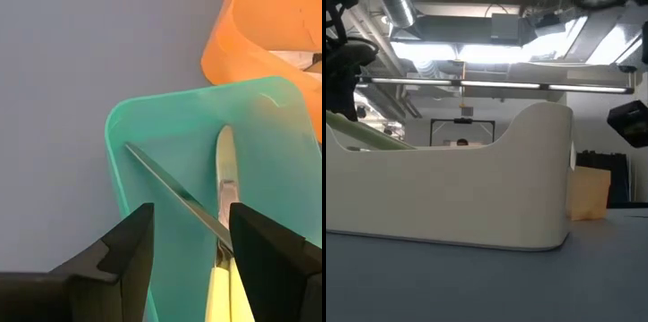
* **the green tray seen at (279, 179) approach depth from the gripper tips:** 0.095 meters
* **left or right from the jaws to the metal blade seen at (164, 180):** left
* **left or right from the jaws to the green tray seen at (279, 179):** right
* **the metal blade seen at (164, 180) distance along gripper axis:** 0.087 meters
